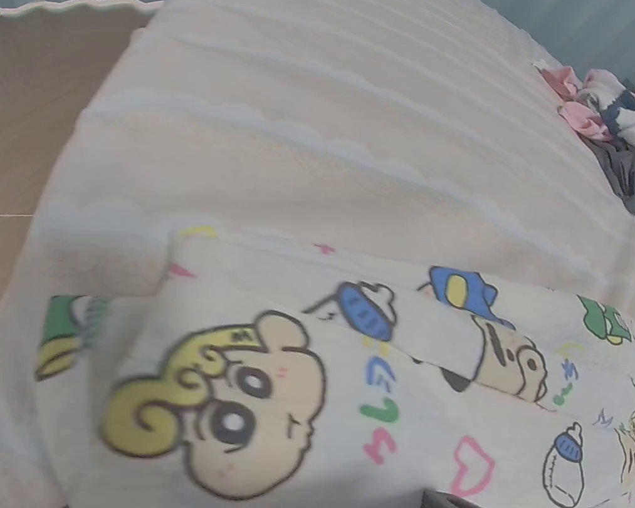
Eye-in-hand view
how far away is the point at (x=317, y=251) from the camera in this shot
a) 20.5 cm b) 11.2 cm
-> b)
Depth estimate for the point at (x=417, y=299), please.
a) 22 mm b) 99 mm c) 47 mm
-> b)
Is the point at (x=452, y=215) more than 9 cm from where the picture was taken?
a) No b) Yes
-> b)
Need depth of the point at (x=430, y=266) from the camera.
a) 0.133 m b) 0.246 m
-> a)
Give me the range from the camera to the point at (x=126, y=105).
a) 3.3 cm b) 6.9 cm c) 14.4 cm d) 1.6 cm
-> c)
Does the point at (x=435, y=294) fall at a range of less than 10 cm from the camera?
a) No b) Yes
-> a)
